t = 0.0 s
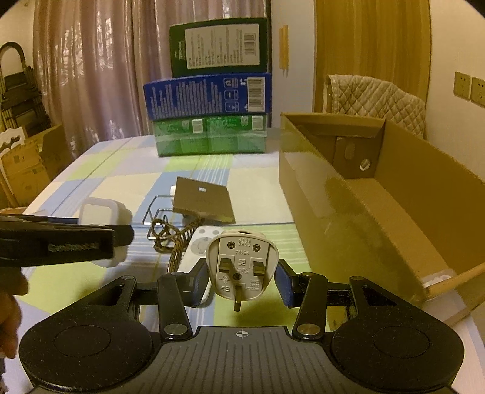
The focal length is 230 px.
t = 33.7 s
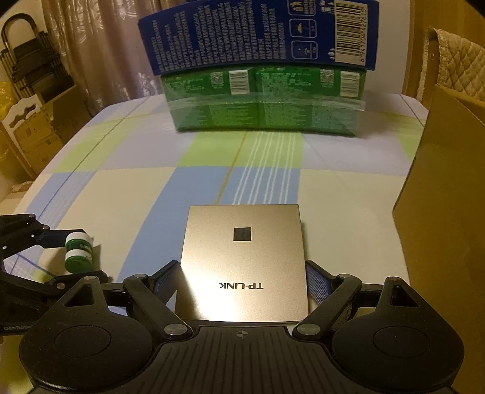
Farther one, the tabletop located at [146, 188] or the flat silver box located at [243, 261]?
The tabletop

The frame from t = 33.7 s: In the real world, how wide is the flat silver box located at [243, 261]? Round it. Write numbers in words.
Eight centimetres

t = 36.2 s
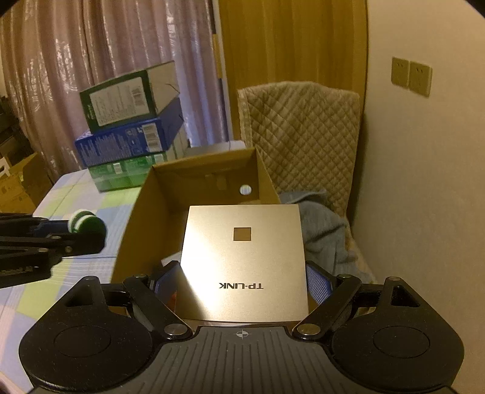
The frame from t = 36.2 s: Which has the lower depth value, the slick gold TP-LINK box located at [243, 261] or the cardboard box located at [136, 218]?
The slick gold TP-LINK box

